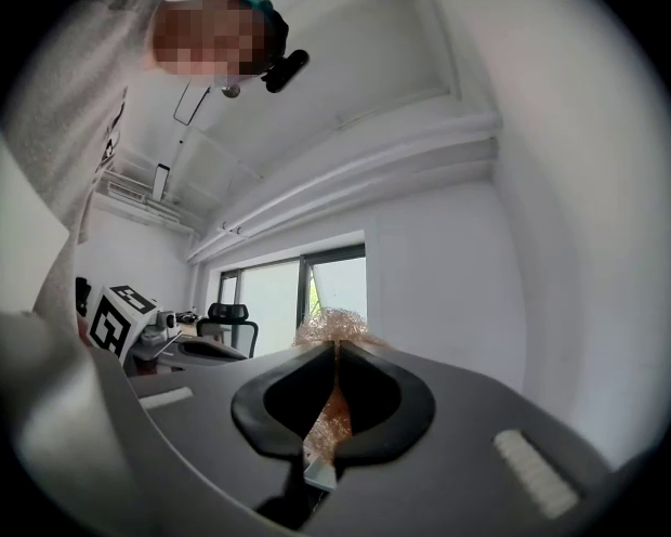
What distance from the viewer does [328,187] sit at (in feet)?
3.899

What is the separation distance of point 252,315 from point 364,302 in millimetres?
1913

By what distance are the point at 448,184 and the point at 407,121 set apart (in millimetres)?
818

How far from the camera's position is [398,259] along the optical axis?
1.135 meters

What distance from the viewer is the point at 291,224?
1.754 meters

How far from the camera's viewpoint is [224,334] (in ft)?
3.954

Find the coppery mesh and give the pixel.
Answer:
(333, 325)

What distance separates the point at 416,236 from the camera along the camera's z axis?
3.585 feet

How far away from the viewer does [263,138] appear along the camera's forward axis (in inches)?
69.02

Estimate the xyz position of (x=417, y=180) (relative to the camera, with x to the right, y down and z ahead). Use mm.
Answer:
(594, -637, 1029)

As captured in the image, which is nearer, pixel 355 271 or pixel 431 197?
pixel 431 197

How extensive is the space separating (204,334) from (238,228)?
1.302 meters

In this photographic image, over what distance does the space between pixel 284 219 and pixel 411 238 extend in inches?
47.10

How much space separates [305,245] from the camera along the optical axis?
1708mm

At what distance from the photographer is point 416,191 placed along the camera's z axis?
44.67 inches

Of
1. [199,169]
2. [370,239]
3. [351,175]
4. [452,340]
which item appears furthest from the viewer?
[199,169]

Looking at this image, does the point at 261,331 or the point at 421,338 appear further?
the point at 261,331

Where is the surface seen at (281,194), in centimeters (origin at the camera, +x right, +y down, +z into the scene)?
(-43.2, -59.4, 121.3)
